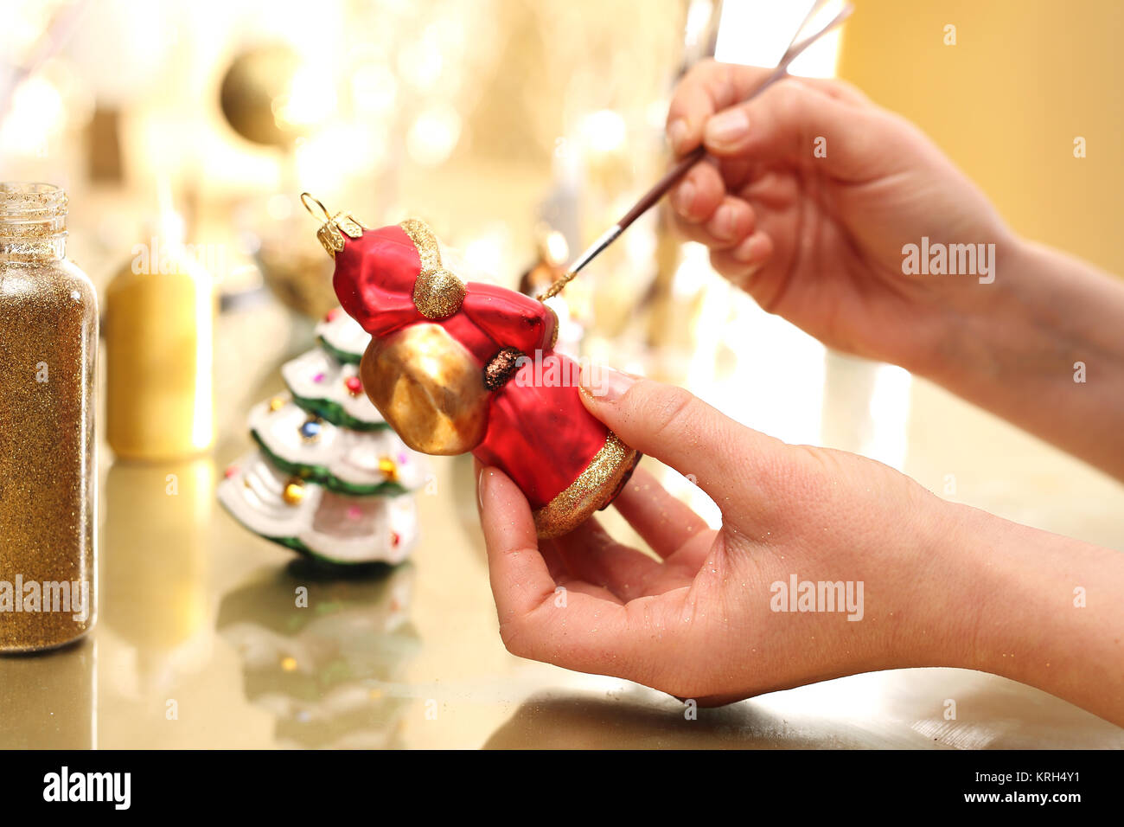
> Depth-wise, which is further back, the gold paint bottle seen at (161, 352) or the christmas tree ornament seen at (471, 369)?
gold paint bottle
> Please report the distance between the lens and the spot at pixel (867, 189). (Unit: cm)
67.8
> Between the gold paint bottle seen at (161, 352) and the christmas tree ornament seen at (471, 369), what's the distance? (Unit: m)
0.208
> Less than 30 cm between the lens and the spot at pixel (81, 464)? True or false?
false
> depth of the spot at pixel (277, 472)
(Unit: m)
0.558
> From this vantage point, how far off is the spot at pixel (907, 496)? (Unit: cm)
47.8
